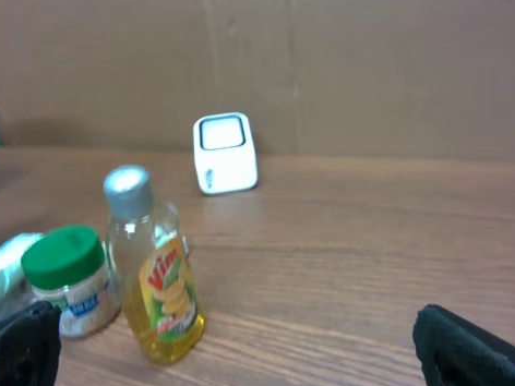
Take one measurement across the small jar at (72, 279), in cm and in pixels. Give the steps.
Actual size: about 10.0 cm
Endpoints: (50, 234), (97, 328)
Size in pixels = sqrt((97 - 50)^2 + (328 - 234)^2) = 105 px
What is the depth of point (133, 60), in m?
0.671
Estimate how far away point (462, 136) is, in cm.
52.9
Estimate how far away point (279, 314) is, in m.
0.328
